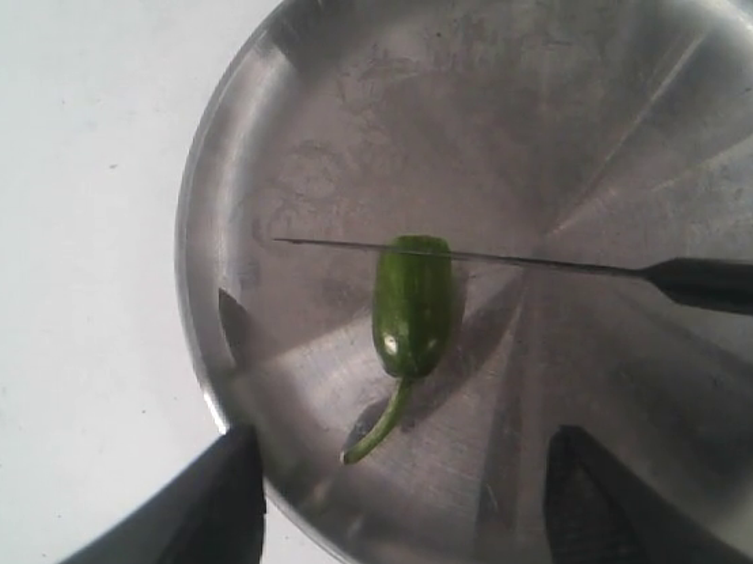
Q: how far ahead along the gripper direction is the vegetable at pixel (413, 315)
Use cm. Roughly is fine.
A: 10 cm.
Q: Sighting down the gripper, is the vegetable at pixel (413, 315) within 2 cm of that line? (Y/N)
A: Y.
